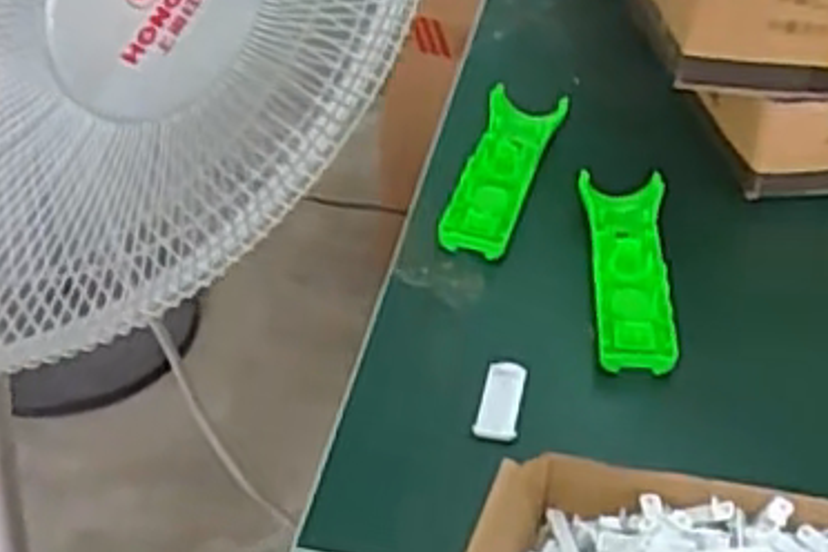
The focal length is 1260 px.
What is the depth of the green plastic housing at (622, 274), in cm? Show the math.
Endpoints: (647, 178), (664, 377)
Real size: about 11.9 cm
Size in the image = sqrt((664 - 647)^2 + (377 - 178)^2) = 200 px
Distance = focal length * real size / size in the image = 1260 * 11.9 / 200 = 75.0 cm
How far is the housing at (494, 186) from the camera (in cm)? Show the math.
Endpoints: (560, 99), (494, 262)
Real size: about 11.5 cm
Size in the image = sqrt((560 - 494)^2 + (262 - 99)^2) = 176 px
Distance = focal length * real size / size in the image = 1260 * 11.5 / 176 = 82.3 cm
